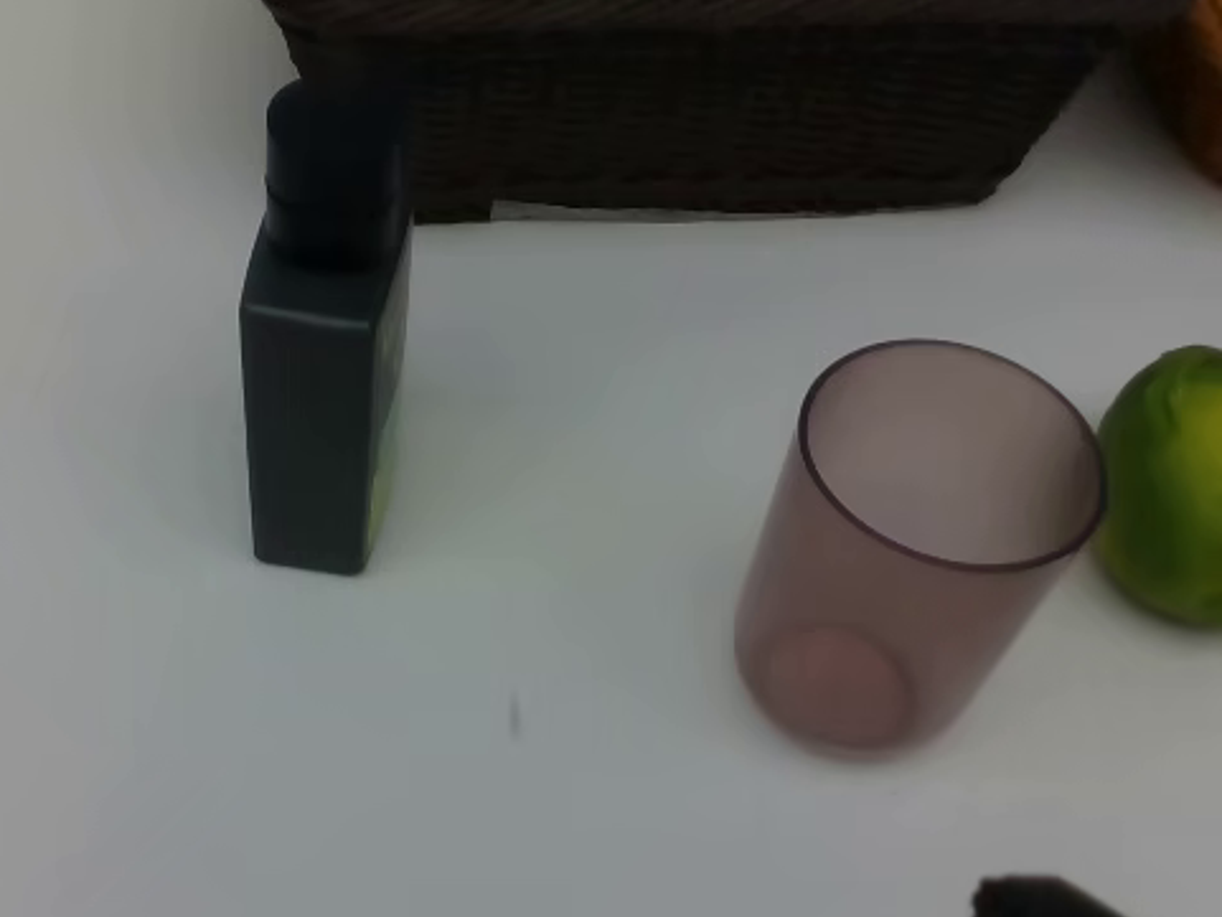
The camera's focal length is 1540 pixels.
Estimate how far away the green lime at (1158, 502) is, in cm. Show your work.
Physical size ≈ 7.4 cm
Edges: (1158, 359), (1158, 615)
Size in pixels = 615 − 359 = 256 px
Depth = focal length × physical size / size in pixels = 1540 × 7.4 / 256 = 44.5 cm
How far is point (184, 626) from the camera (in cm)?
43.6
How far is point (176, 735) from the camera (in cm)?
41.3
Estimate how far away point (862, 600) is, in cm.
36.0
